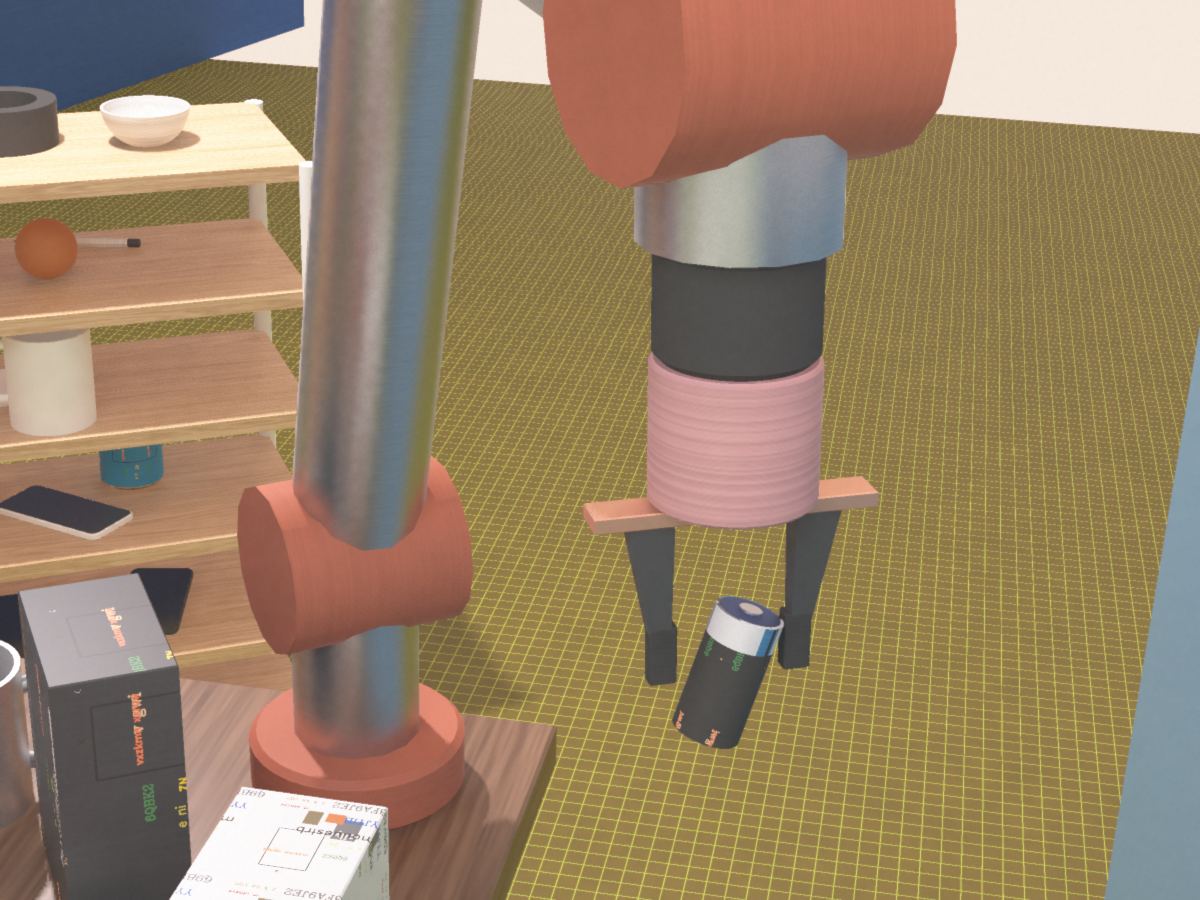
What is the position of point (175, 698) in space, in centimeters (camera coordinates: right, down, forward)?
(-20.2, 11.9, 93.6)

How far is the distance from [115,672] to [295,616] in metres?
0.113

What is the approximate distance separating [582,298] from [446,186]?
297.5 centimetres

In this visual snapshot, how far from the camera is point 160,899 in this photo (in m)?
0.978

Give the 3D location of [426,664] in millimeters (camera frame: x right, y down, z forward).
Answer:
(-227, 281, 2569)

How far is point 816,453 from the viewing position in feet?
2.212

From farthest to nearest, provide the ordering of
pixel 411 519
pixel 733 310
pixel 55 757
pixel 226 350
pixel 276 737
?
1. pixel 226 350
2. pixel 276 737
3. pixel 411 519
4. pixel 55 757
5. pixel 733 310

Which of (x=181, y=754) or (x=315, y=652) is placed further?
(x=315, y=652)

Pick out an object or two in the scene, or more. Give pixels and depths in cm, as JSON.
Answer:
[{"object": "box", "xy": [106, 740], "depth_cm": 93.1}]

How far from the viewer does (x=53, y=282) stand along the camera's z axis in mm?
2140

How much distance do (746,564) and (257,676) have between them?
0.753m

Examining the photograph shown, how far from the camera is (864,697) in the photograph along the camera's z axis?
252.8 centimetres

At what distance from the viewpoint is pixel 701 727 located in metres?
0.712

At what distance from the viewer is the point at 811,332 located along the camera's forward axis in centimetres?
65.3

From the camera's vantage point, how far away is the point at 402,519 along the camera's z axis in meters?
1.019

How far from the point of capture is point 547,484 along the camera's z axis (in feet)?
10.125

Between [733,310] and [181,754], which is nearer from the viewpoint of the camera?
[733,310]

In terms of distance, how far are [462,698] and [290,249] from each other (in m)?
1.825
